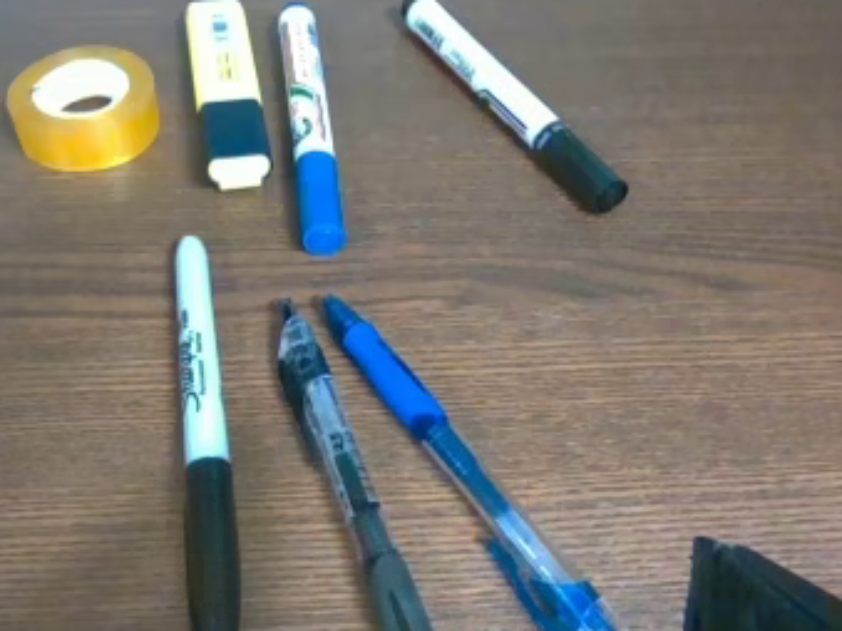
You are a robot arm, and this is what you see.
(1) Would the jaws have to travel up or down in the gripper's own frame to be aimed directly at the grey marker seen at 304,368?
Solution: Down.
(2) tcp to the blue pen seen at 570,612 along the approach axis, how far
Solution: 7.4cm.
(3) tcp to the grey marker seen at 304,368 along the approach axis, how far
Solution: 13.6cm.
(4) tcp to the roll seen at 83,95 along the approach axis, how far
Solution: 23.8cm.
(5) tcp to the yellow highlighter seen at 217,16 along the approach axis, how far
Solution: 29.0cm.
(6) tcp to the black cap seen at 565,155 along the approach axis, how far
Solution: 22.0cm.
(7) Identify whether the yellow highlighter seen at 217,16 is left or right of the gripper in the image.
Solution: Left.
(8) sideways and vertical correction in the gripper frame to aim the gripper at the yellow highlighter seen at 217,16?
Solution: 4.0cm left, then 3.4cm up.
